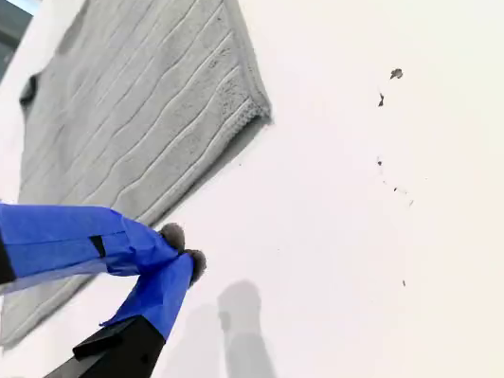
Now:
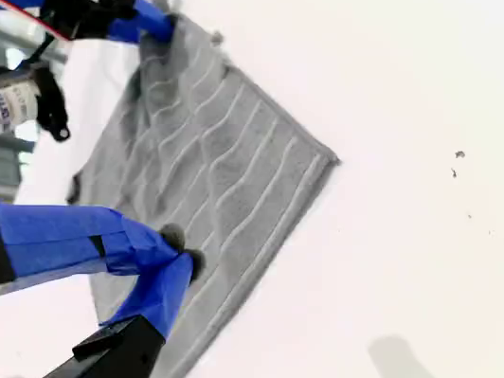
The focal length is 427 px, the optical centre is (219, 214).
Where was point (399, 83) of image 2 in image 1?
out of view
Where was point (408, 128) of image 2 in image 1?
[347, 42]
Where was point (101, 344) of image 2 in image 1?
on the gripper
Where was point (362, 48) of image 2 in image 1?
out of view
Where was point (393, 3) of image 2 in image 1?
out of view
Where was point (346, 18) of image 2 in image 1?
out of view
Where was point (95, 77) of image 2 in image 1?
out of view
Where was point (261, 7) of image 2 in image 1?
out of view
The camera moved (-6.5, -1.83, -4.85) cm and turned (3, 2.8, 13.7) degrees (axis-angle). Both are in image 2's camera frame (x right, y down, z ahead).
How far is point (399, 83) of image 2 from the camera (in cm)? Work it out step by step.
Match in image 1: out of view, so can't triangulate
Depth by eye ≈ 20.3 cm
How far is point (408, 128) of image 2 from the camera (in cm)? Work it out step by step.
Match in image 1: (347, 42)
Lens distortion: small
With the camera's turn undone = (347, 42) rotated by (-3, -2.8, -13.7) degrees = (282, 47)
Disparity in x = 282 − 408 = -126 px
Pixels from centre = 282 − 219 = 63 px
Depth = (focal length × move right − pixels from centre × move ahead) / disparity = (427 × (-6.5) − 63 × (-4.85)) / (-126) = (-2775.5 − (-305.55)) / (-126) = -2469.95 / (-126) = 19.6 cm
